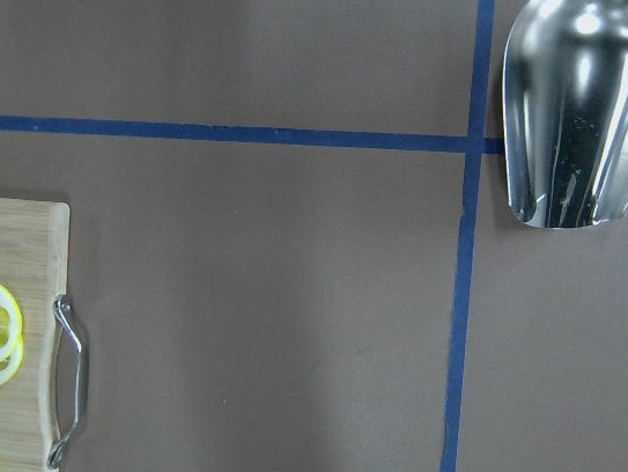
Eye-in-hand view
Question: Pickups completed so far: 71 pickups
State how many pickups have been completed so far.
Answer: 71 pickups

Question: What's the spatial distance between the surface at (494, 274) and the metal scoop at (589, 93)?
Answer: 5 inches.

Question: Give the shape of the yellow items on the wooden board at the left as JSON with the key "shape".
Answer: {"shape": "ring"}

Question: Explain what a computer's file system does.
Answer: A file system organizes how data is stored and found on a drive.

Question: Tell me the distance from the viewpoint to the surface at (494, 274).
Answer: 13 inches.

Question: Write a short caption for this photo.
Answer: Metal scoop and wooden tray on taped tabletop

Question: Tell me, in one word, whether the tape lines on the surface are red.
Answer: Blue

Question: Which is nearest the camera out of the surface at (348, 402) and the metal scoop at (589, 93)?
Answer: The metal scoop at (589, 93).

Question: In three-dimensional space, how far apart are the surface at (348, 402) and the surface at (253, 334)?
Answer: 3 inches.

